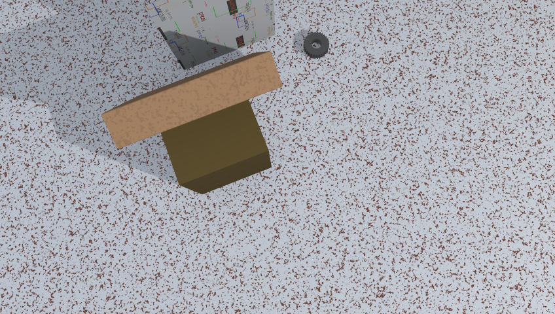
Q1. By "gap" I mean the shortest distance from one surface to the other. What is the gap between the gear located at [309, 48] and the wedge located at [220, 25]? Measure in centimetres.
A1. Approx. 3 centimeters.

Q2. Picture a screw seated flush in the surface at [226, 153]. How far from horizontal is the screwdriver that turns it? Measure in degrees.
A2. Approx. 90°.

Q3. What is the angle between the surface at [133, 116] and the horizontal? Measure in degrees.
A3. Approx. 25°.

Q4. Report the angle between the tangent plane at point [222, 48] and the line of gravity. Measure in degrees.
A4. Approx. 0°.

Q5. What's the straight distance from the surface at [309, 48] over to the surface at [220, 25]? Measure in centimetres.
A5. Approx. 9 centimeters.

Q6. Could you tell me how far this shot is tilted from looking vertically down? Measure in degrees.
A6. Approx. 10°.

